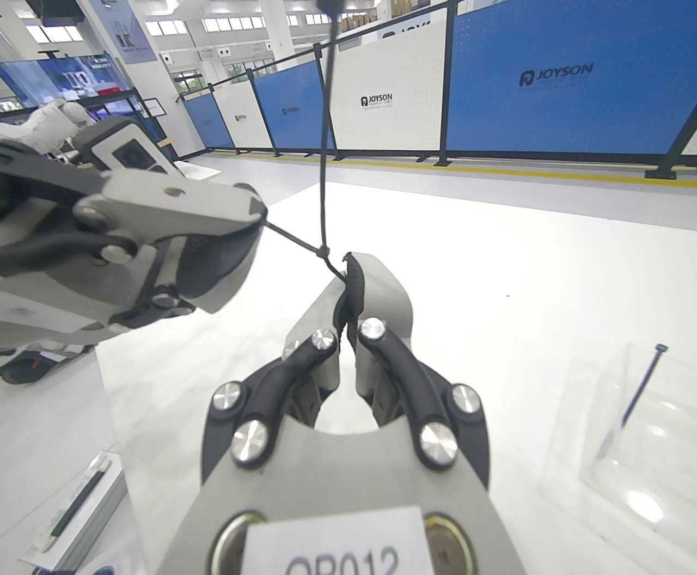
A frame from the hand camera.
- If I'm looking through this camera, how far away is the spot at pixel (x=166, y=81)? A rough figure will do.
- Approximately 387 centimetres
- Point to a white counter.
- (x=490, y=263)
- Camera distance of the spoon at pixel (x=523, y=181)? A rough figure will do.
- I don't see the spoon anywhere in the frame.
